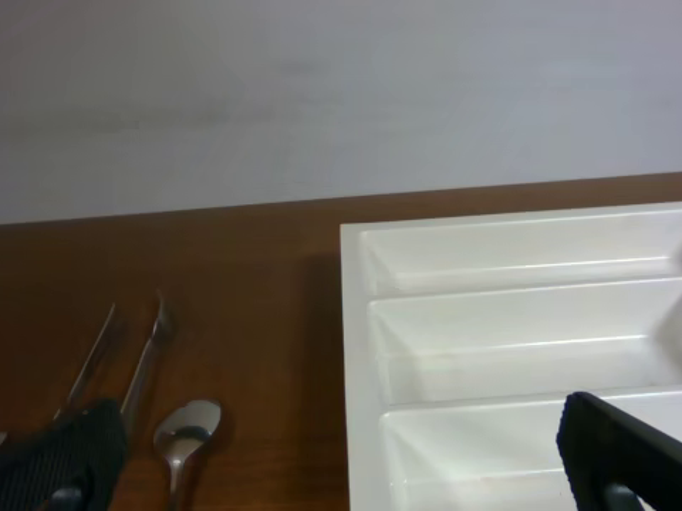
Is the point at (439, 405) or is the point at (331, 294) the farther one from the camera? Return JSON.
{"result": "point at (331, 294)"}
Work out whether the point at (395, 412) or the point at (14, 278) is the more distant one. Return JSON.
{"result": "point at (14, 278)"}
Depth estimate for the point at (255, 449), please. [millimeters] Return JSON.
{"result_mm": 291}
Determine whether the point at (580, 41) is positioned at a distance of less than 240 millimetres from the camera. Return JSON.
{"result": false}
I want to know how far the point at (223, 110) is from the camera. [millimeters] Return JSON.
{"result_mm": 577}
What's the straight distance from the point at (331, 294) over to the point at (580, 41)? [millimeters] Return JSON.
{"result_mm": 431}
